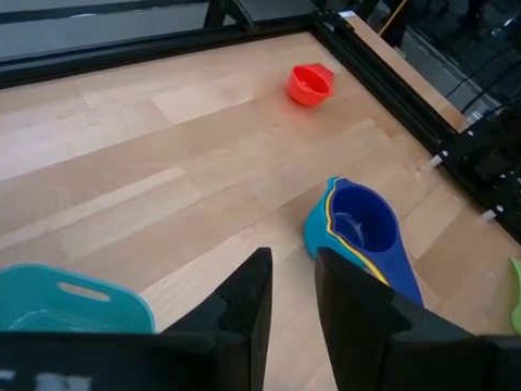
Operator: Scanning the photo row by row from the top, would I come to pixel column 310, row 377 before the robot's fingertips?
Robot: no
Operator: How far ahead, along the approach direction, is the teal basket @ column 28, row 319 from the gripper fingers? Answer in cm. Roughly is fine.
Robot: approx. 10 cm
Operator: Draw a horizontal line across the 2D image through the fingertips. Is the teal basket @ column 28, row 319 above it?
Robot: no
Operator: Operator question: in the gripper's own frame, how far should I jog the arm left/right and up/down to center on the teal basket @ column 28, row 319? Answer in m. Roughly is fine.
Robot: 0.17 m left / 0.10 m down
